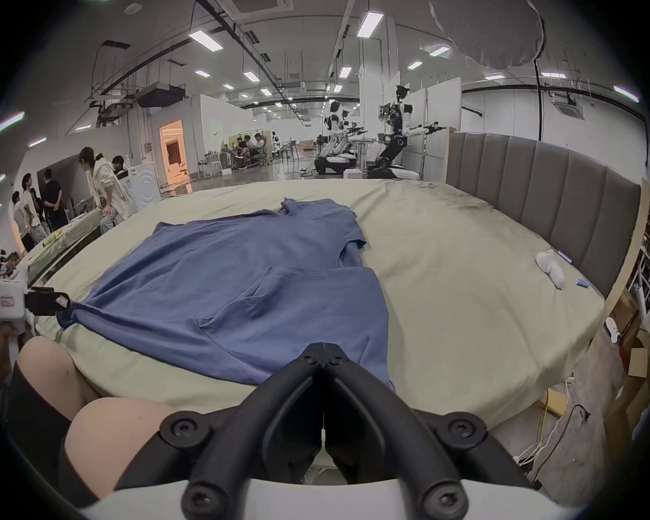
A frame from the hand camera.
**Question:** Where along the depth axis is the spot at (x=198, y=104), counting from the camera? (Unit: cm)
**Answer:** about 460.5cm

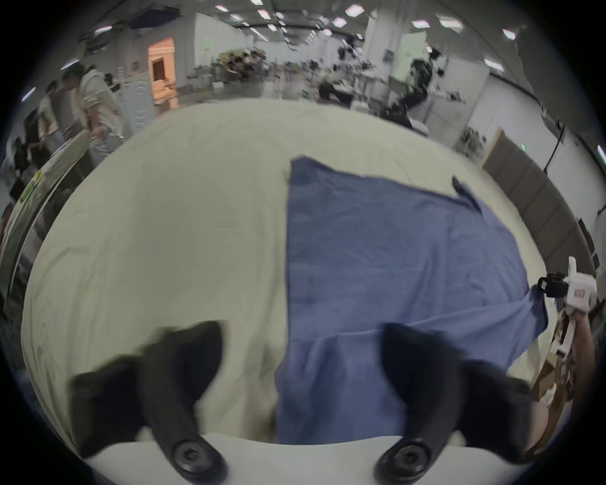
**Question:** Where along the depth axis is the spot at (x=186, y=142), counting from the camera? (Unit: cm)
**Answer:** about 30.0cm

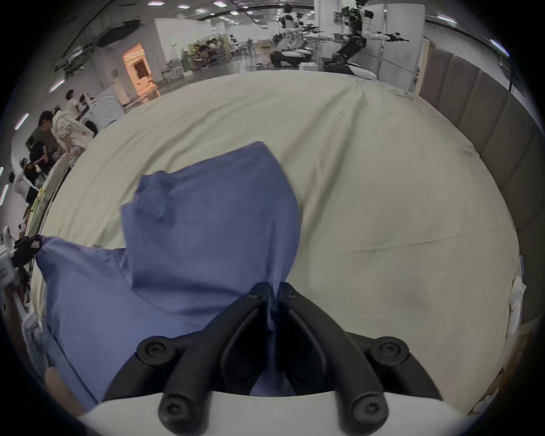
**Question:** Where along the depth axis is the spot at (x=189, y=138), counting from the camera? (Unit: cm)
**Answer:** about 21.8cm

